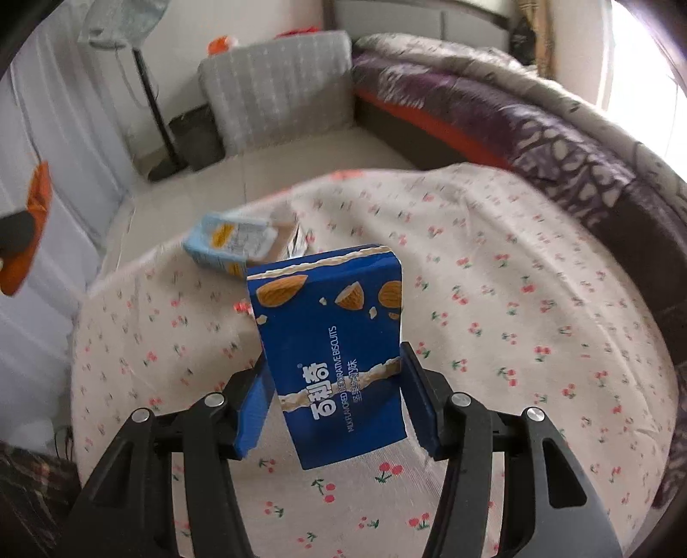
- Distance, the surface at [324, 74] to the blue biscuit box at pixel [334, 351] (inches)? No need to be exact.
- 48 inches
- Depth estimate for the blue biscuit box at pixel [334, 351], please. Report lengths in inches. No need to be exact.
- 4 inches
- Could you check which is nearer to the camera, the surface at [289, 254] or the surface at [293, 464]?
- The surface at [293, 464]
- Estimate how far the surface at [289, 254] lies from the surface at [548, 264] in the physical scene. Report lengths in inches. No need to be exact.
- 10 inches
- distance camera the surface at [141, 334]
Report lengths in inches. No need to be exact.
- 8 inches
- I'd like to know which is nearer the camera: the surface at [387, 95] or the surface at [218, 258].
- The surface at [218, 258]
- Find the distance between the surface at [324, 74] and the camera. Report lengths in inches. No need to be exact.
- 35 inches
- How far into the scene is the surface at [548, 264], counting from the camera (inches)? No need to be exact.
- 8 inches
